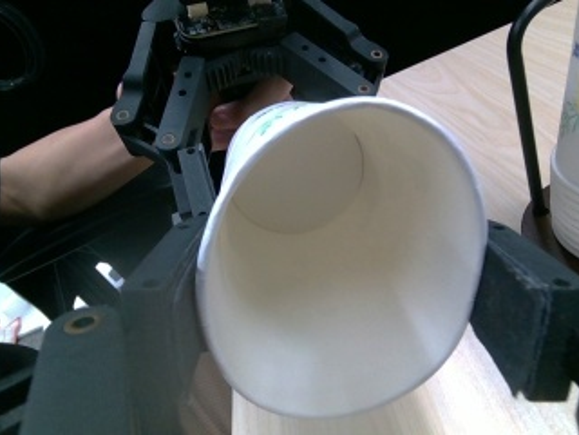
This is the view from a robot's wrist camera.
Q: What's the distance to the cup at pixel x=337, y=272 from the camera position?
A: The image puts the cup at pixel x=337, y=272 at a depth of 13.0 centimeters.
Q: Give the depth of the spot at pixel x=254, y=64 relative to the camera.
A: From where the picture was taken, the spot at pixel x=254, y=64 is about 17.6 centimeters away.
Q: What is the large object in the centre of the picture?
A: It is a white paper cup with its open end facing the camera.
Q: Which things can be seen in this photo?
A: There are white paper cups, black gripper parts, a light wood tabletop, a dark curved rod on a base, and part of a person's arm.
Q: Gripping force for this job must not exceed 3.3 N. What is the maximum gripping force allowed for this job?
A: 3.3 N
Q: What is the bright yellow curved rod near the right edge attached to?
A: The curved rod is black, not yellow, and it rises from a dark brown base.
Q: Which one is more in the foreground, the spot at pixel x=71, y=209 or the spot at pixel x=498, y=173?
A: Of the spot at pixel x=71, y=209 and the spot at pixel x=498, y=173, the lower depth value goes to the spot at pixel x=498, y=173.
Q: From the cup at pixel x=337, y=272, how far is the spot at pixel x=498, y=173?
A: The vector from the cup at pixel x=337, y=272 to the spot at pixel x=498, y=173 has a length of 21.1 centimeters.
